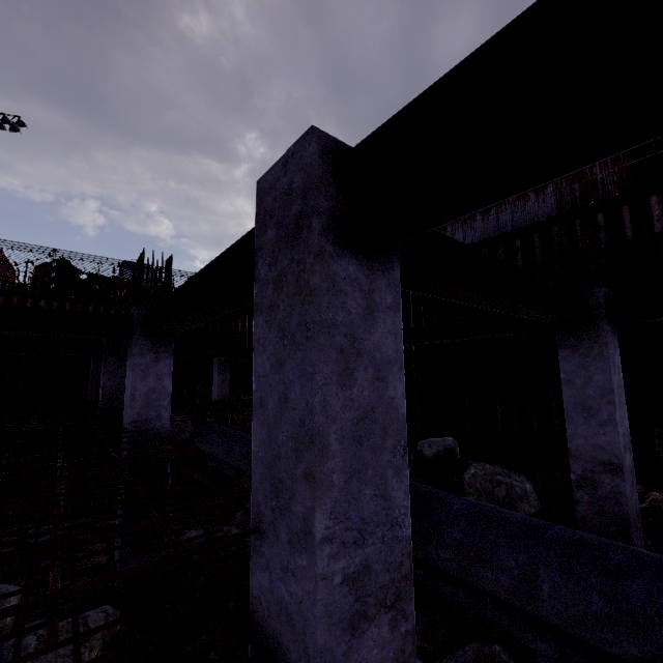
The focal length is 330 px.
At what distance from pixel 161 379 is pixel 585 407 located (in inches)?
258

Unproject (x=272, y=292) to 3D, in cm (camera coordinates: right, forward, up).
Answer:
(-32, 179, 21)

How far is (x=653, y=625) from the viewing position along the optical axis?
1.98 meters

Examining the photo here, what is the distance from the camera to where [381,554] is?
157 cm

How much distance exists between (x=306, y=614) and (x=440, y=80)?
213 centimetres

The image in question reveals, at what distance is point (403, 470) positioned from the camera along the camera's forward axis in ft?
5.65

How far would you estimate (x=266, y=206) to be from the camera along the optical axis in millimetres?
1919

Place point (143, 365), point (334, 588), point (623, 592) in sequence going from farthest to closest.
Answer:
point (143, 365) → point (623, 592) → point (334, 588)

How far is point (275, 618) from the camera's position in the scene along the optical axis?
61.0 inches

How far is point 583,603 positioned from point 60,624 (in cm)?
495

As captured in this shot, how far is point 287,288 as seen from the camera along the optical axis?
1.67 meters

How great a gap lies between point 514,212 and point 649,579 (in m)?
13.2

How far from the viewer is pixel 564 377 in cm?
496

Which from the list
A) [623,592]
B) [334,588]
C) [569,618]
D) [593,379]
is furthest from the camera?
[593,379]

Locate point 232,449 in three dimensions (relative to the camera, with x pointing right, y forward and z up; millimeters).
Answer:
(-2059, 6898, -2447)

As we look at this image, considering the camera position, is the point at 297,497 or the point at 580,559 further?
the point at 580,559

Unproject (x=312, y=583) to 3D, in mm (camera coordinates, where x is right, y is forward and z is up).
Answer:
(-78, 1352, -1028)

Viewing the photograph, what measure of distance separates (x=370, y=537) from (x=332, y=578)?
0.25 metres

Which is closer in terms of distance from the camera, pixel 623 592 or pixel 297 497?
pixel 297 497

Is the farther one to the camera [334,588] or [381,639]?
[381,639]

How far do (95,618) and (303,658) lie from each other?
4.05 metres

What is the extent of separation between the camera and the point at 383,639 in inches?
59.7

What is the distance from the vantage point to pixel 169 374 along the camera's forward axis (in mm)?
5656
